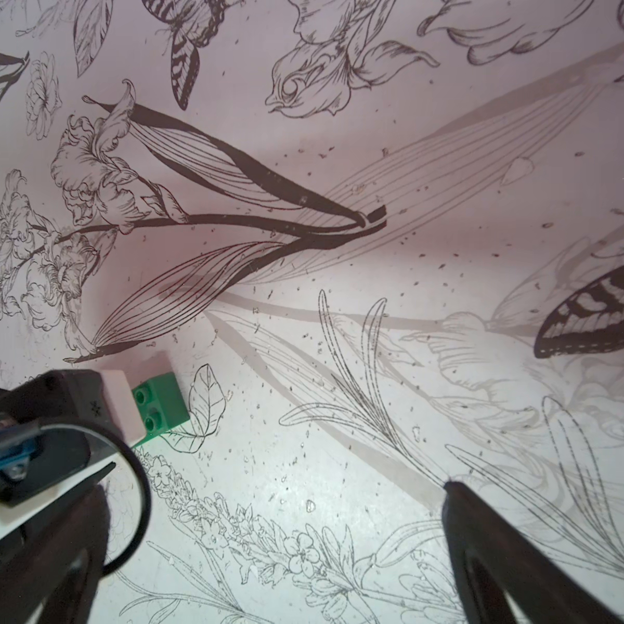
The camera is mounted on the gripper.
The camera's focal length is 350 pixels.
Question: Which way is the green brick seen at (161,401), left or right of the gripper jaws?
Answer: Left.

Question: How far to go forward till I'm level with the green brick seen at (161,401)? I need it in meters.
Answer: 0.106 m.

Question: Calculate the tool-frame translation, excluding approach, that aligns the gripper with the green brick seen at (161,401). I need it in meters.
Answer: Left by 0.071 m / down by 0.058 m.

